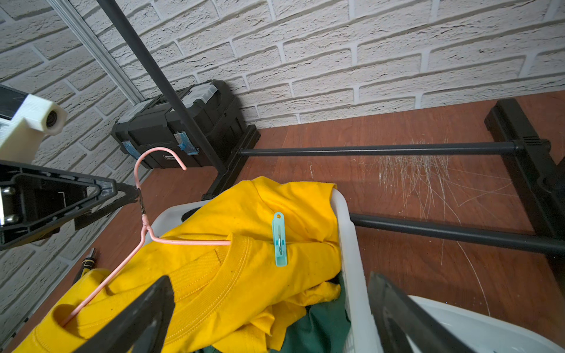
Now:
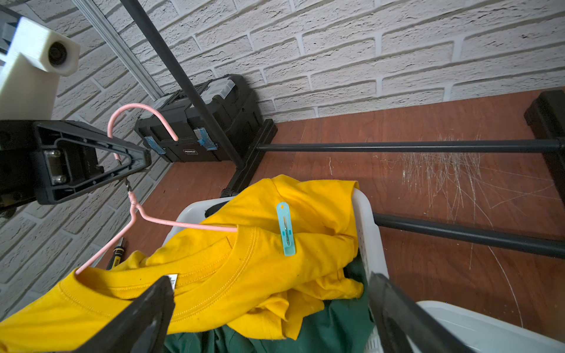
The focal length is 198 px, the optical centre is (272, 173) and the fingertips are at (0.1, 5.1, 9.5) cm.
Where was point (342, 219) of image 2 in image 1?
[325, 224]
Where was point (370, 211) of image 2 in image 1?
[347, 212]
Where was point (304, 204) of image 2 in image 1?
[286, 209]
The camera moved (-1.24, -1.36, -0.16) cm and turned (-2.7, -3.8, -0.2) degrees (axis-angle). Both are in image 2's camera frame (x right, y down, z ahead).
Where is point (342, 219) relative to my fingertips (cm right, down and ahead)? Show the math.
In image 1: (325, 224)
Lens distortion: small, but non-square pixels can throw off triangulation
Depth ≈ 26.8 cm
Right of the camera ≈ 9.4 cm
Down from the camera ≈ 5.8 cm
From the fingertips = (right, down, depth) - fingertips = (9.4, 5.8, 26.8) - (0.1, 5.1, 9.5) = (9.3, 0.7, 17.3) cm
Between the fingers? no
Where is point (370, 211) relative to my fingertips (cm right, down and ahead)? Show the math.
In image 1: (347, 212)
Lens distortion: small
With the camera's turn undone = (347, 212) rotated by (2.7, 3.8, 0.2) degrees = (362, 204)
Disparity in x = 362 - 370 = -8 px, too small to triangulate
Depth ≈ 25.3 cm
Right of the camera ≈ 12.5 cm
Down from the camera ≈ 4.6 cm
From the fingertips = (right, down, depth) - fingertips = (12.5, 4.6, 25.3) - (0.1, 5.1, 9.5) = (12.4, -0.5, 15.8) cm
Between the fingers? no
